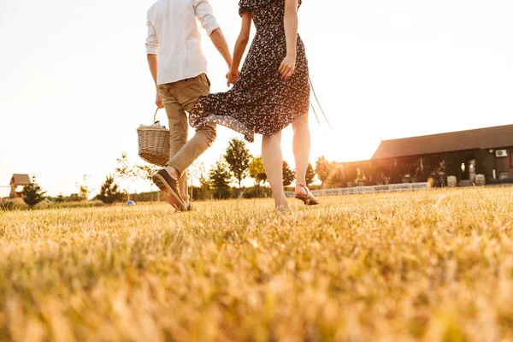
Width across the beige trousers near 180,125, please. (Unit: m) Leave out the unit.
0.34
Guess the length of the beige trousers near 180,125. (Unit: m) Leave out the unit.
0.90
The wicker picnic basket near 154,143 from the beige trousers near 180,125, distance, in m? Leave out the unit.
0.25
How long is the wicker picnic basket near 154,143, measured along its longest visible side, in m? Leave out the unit.
0.44
Depth estimate for the wicker picnic basket near 154,143, please. (Unit: m) Leave out the unit.
4.16
